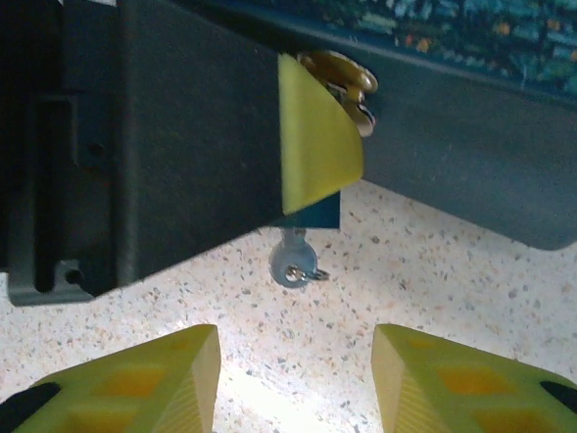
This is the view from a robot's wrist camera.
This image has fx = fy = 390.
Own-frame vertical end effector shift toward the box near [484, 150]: up
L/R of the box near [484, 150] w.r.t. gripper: right
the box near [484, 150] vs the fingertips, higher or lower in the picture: higher
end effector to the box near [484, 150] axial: 3.3 centimetres
